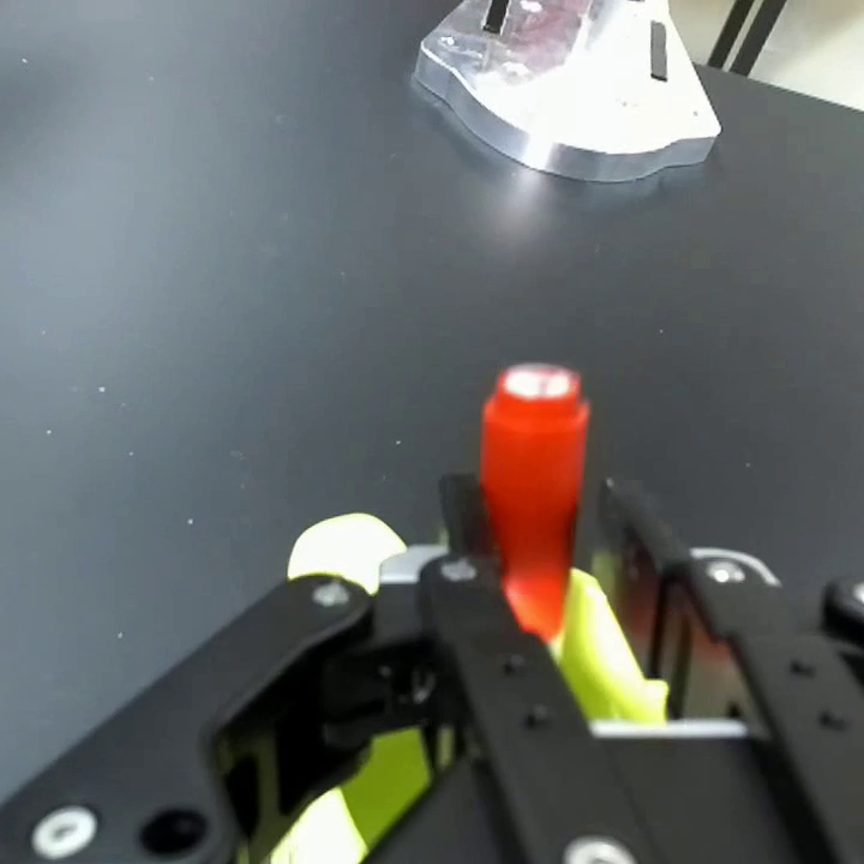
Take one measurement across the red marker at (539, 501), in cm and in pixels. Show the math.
Actual span ~ 1.7 cm
Edges: (485, 496), (577, 505)
Apparent span = sqrt((577 - 485)**2 + (505 - 496)**2) = 92 px
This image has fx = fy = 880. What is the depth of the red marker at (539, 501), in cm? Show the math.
Distance from the camera = focal length * actual span / apparent span = 880 * 1.7 / 92 = 16.3 cm
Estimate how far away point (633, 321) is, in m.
0.426
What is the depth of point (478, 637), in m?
0.104
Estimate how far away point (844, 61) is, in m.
1.714
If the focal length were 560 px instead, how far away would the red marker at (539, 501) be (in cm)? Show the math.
Distance from the camera = focal length * actual span / apparent span = 560 * 1.7 / 92 = 10.3 cm
